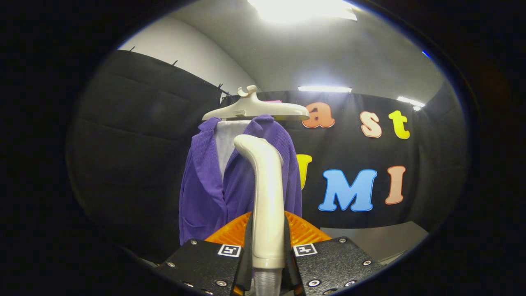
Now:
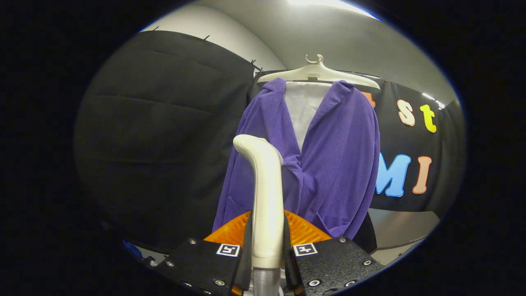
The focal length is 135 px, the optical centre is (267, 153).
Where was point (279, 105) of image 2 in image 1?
[207, 144]
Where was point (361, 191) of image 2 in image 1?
hidden
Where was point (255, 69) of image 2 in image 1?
[222, 93]
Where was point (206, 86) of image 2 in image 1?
[174, 115]
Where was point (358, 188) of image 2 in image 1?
hidden
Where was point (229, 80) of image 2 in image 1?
[195, 107]
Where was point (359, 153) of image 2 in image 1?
hidden
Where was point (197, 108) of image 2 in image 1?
[166, 137]
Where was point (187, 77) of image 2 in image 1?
[156, 107]
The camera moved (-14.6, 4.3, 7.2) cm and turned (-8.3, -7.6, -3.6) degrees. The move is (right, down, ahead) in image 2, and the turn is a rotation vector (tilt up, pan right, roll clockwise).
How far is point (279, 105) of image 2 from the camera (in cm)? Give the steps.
Match in image 1: (207, 144)
Lens distortion: too large to triangulate
Estimated depth ≈ 28.4 cm
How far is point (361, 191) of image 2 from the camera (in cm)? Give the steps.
Match in image 1: hidden, so can't triangulate
Estimated depth ≈ 21.6 cm
